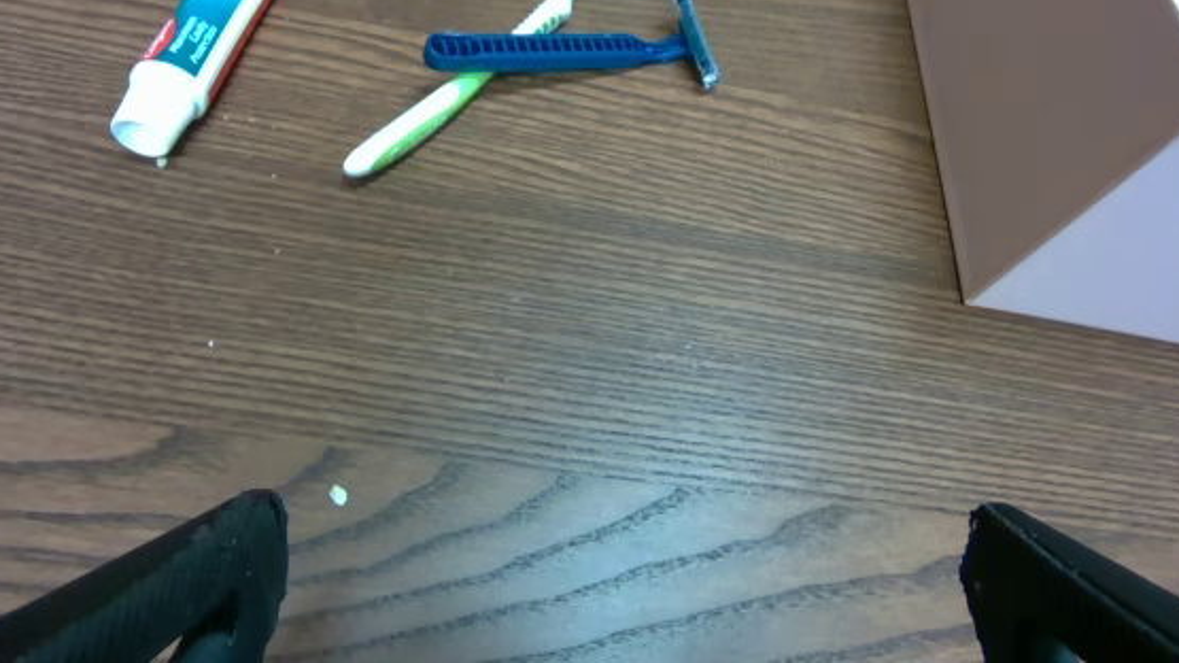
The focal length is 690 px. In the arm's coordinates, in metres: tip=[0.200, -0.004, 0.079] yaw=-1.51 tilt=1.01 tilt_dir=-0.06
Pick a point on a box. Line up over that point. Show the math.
Box: pixel (1126, 173)
Where the gripper would land: (554, 603)
Error right in the image ≈ 0.138 m
Error up in the image ≈ 0.102 m
Image right, in the arm's axes = (cos(yaw), sin(yaw)) = (cos(-1.51), sin(-1.51)) = (0.061, -0.998)
Image up, in the arm's axes = (-sin(yaw), cos(yaw)) = (0.998, 0.061)
Move = error right · image right + error up · image up = 0.138 · (0.061, -0.998) + 0.102 · (0.998, 0.061) = (0.110, -0.132) m
Goal = tip + move = (0.200, -0.004) + (0.110, -0.132) = (0.310, -0.136) m
Length of the move = √(0.110² + (-0.132)²) = 0.172 m
Already lined up (within 0.02 m)? 0.172 ≥ 0.02, so no
